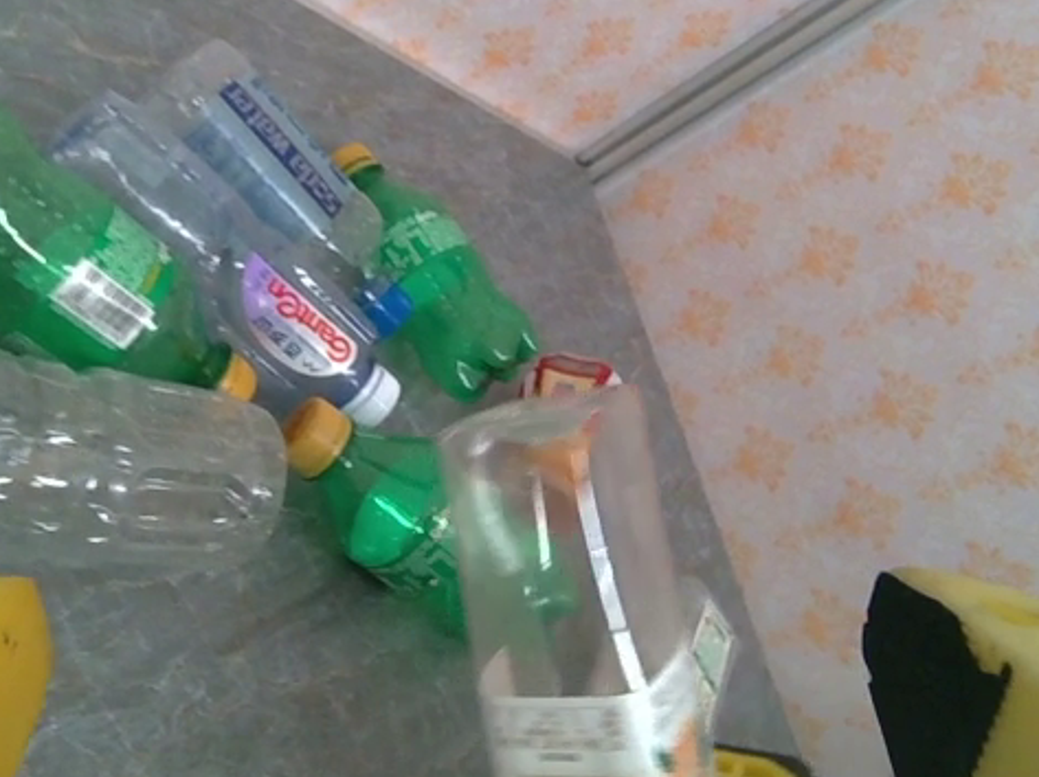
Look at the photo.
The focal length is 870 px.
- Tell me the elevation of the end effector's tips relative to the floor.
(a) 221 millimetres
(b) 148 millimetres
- a
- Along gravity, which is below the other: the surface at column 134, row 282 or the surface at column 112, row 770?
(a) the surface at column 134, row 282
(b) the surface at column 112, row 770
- b
